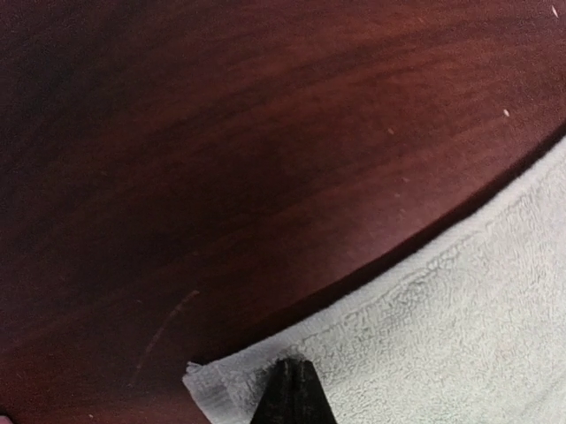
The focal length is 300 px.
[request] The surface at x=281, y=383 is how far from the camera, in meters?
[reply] 0.077m
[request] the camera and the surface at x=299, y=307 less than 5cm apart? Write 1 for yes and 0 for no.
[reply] 0
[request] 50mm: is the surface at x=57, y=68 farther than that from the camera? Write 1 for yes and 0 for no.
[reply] 1
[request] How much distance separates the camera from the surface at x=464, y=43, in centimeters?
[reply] 8.2cm
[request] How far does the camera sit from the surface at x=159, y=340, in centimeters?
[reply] 9.2cm
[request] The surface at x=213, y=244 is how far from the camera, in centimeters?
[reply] 8.8cm
